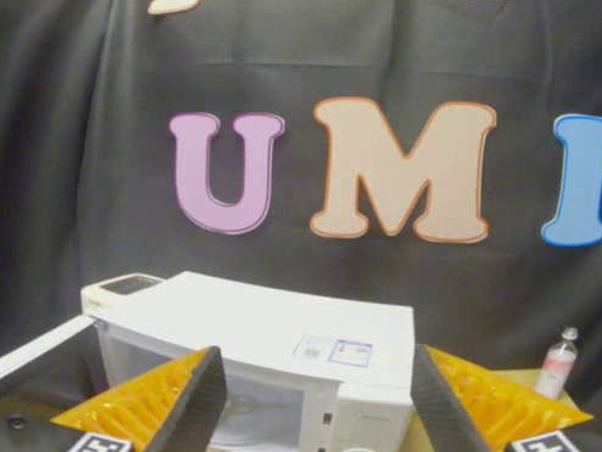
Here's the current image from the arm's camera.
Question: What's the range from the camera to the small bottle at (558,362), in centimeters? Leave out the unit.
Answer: 59.6

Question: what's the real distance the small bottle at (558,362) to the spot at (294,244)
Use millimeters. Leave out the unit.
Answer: 626

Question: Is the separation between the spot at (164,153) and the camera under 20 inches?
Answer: No.

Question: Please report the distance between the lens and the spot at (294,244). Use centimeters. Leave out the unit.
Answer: 83.7

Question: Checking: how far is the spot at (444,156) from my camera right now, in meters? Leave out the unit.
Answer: 0.736

